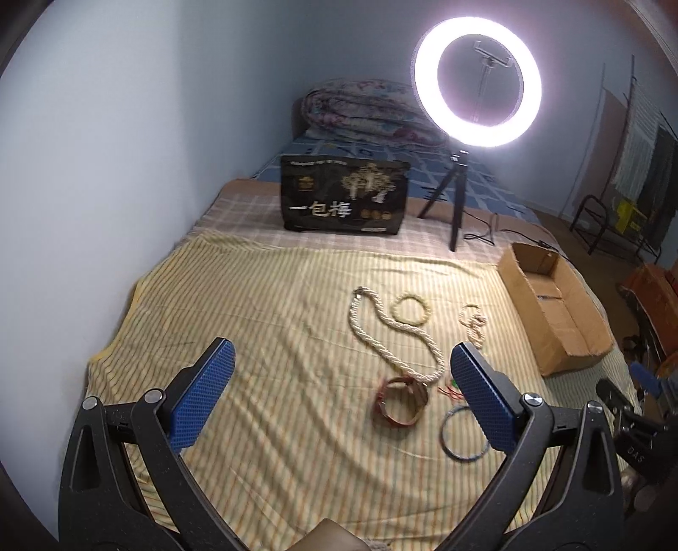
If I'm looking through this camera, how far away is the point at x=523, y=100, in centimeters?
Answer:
About 31.7 cm.
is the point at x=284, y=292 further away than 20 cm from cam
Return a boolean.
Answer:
True
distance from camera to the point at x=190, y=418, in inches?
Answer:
Depth: 2.6 in.
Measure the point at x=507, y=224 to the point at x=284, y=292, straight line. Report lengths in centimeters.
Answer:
About 62.3 cm apart.
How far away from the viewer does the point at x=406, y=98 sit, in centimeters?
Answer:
The camera is 94.7 cm from the point at x=406, y=98.
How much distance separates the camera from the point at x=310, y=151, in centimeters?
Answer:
96.3 cm, roughly.
